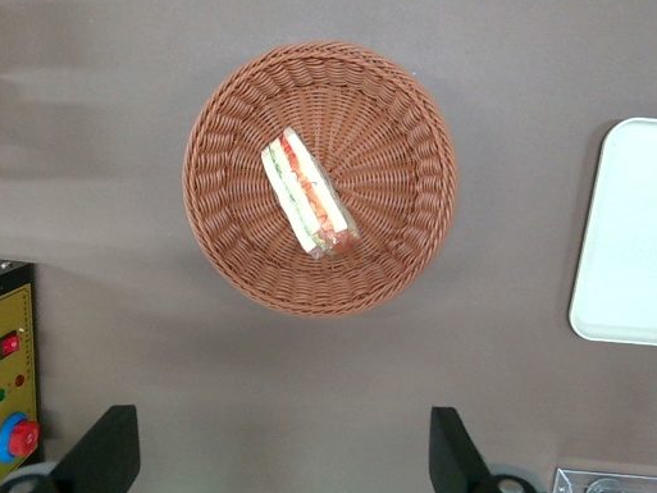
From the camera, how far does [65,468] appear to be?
0.369 ft

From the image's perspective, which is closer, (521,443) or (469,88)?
(469,88)

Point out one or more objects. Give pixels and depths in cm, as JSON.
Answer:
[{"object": "basket", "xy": [405, 242], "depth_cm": 57.1}, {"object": "sandwich", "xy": [310, 195], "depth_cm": 49.1}]

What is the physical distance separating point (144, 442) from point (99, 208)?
0.320 m

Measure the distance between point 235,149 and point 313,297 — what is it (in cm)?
19.3

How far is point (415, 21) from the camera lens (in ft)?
1.802

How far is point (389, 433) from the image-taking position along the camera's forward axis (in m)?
0.651

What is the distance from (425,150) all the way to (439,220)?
0.078 m

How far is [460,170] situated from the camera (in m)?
0.580

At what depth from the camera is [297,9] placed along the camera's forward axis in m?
0.550

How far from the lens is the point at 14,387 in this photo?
0.588 metres

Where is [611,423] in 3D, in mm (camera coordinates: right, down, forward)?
(367, 229, 639)

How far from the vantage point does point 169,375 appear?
643 millimetres

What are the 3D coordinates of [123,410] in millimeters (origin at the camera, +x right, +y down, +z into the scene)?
(-59, 47, 140)

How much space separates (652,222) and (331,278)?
0.384 metres

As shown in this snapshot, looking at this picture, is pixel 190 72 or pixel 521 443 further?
pixel 521 443

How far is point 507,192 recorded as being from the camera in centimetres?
58.4

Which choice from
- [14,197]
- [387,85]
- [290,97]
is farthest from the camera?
[14,197]
